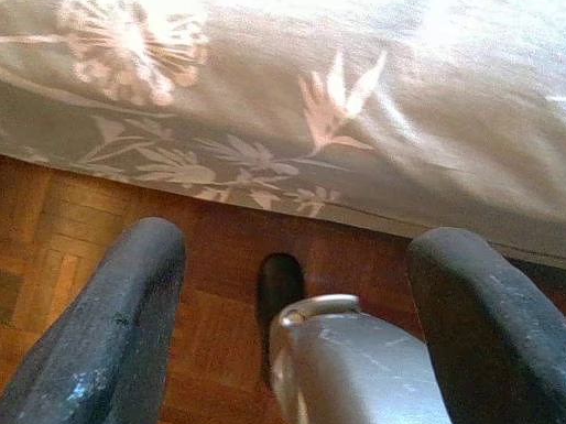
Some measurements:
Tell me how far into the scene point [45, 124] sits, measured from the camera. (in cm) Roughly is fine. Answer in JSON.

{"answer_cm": 33}

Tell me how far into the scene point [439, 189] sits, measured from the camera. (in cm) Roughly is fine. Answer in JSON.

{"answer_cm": 30}

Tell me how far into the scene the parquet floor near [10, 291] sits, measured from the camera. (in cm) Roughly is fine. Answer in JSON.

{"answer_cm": 65}

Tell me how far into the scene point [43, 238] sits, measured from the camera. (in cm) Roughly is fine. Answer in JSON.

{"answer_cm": 66}

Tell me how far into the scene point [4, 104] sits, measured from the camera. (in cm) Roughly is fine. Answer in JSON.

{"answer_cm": 30}

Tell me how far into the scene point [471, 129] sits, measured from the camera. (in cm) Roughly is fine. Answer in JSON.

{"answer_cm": 27}

